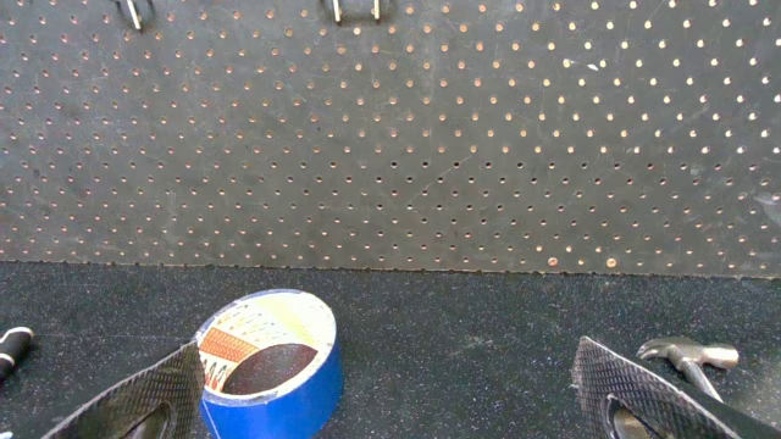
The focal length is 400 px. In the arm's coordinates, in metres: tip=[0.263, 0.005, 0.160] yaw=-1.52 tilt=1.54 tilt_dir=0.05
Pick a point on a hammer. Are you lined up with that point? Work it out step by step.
Hammer: at (690, 355)
Going straight down, the gripper lands: below the picture
Gap right in the picture ≈ 0.195 m
Gap up in the picture ≈ 0.116 m
Picture right, in the arm's axes = (cos(yaw), sin(yaw)) = (cos(-1.52), sin(-1.52)) = (0.051, -0.999)
Picture up, in the arm's axes = (-sin(yaw), cos(yaw)) = (0.999, 0.051)
Move = gap right * picture right + gap up * picture up = 0.195 * (0.051, -0.999) + 0.116 * (0.999, 0.051) = (0.126, -0.189) m
Target = tip + move = (0.263, 0.005) + (0.126, -0.189) = (0.389, -0.184) m
Length of the move = sqrt(0.126^2 + (-0.189)^2) = 0.227 m
Lined up (within 0.02 m)? 0.227 >= 0.02, so no
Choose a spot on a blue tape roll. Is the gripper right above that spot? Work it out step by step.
Blue tape roll: at (270, 359)
Going straight down, the gripper lands: below the picture
Gap right in the picture ≈ -0.092 m
Gap up in the picture ≈ 0.129 m
Picture right, in the arm's axes = (cos(yaw), sin(yaw)) = (cos(-1.52), sin(-1.52)) = (0.051, -0.999)
Picture up, in the arm's axes = (-sin(yaw), cos(yaw)) = (0.999, 0.051)
Move = gap right * picture right + gap up * picture up = -0.092 * (0.051, -0.999) + 0.129 * (0.999, 0.051) = (0.124, 0.098) m
Target = tip + move = (0.263, 0.005) + (0.124, 0.098) = (0.387, 0.103) m
Length of the move = sqrt(0.124^2 + 0.098^2) = 0.158 m
Lined up (within 0.02 m)? 0.158 >= 0.02, so no
